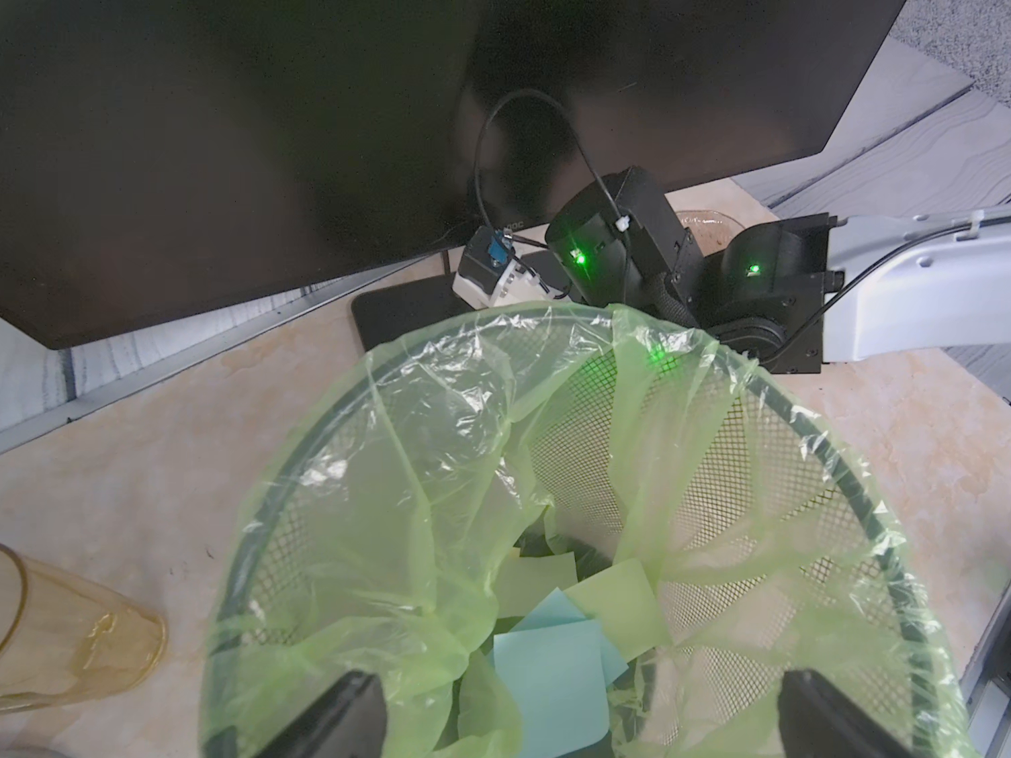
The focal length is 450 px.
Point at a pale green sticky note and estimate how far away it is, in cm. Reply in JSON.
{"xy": [612, 597], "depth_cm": 30.2}
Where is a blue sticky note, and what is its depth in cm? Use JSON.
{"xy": [545, 661], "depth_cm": 29.0}
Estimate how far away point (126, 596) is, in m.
0.345
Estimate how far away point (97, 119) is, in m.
0.191
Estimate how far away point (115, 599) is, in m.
0.300
